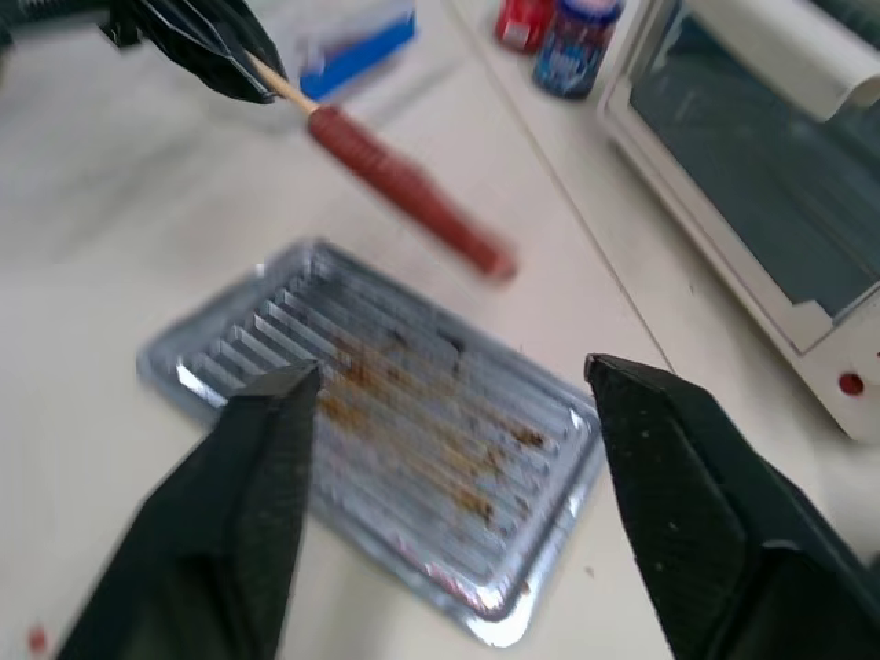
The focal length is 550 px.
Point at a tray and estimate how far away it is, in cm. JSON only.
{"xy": [459, 457], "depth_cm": 27.5}
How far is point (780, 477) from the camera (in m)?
0.064
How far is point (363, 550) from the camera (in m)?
0.244
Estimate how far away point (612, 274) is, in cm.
37.3
